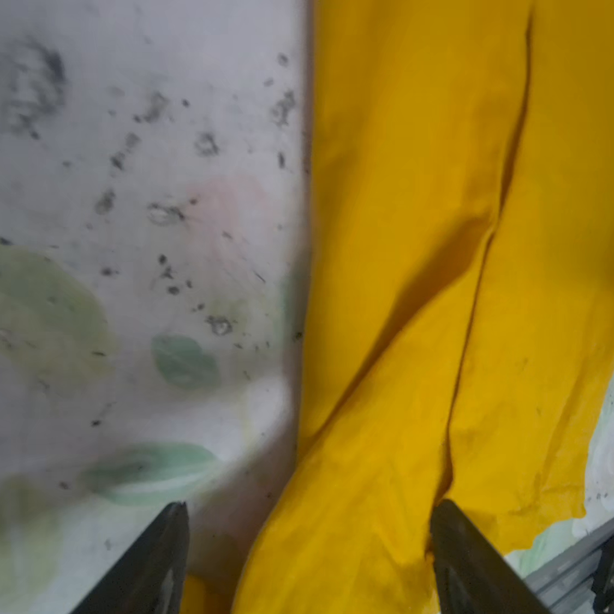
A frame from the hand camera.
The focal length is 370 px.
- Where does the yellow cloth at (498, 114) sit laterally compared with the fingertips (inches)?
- 2.7 inches to the right
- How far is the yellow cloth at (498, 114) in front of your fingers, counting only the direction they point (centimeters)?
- Roughly 8.6 centimeters
